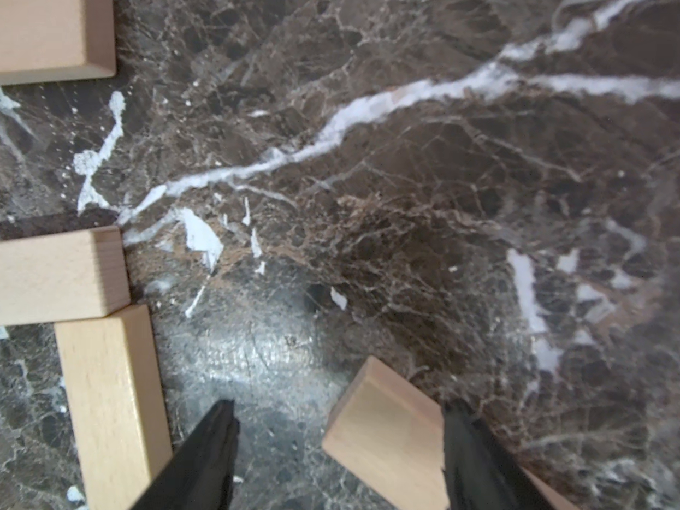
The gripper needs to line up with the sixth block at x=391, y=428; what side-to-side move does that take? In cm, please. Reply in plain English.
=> The arm's lateral step to align the jaws with the sixth block at x=391, y=428 is 1.6 cm to the right.
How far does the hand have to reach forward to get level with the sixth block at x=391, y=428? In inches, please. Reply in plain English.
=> The fingertips would draw even with the sixth block at x=391, y=428 after a forward move of 0.5 in.
